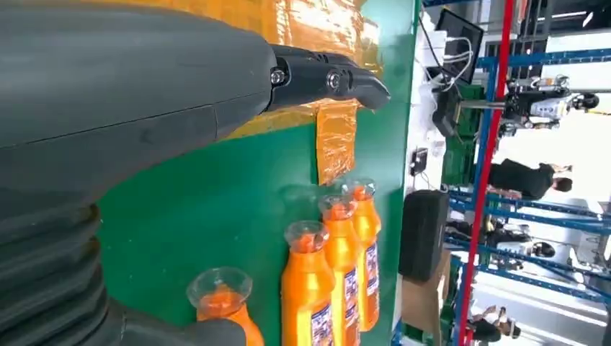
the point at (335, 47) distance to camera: 0.484 meters.
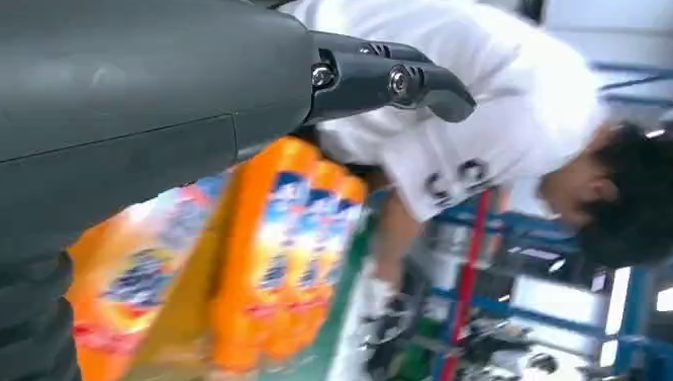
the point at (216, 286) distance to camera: 0.497 meters.
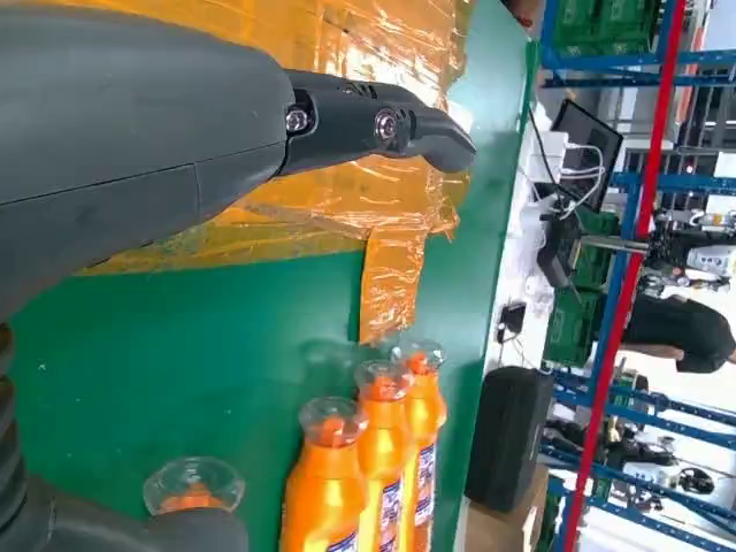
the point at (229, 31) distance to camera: 0.309 meters.
